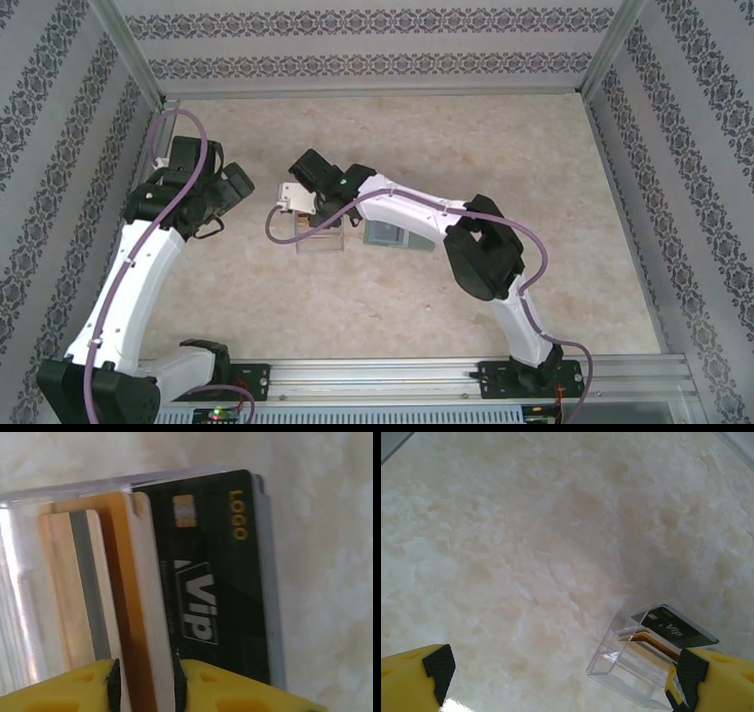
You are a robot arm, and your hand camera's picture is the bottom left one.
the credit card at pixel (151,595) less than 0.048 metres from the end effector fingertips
Yes.

